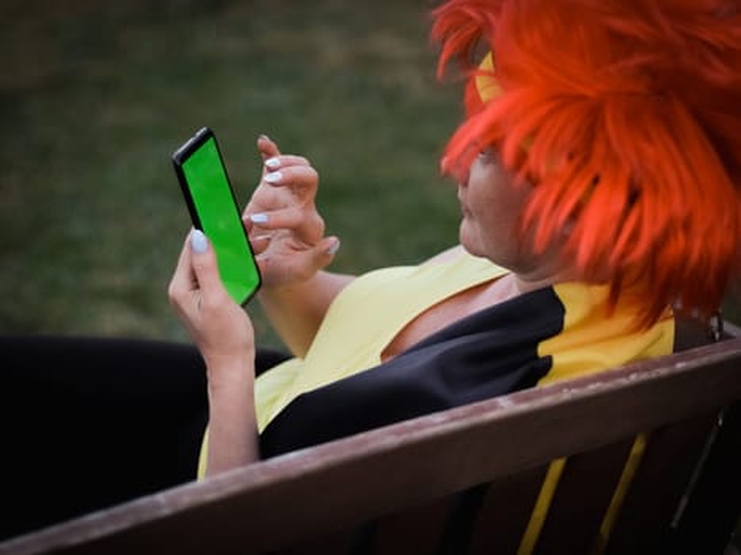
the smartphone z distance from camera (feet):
5
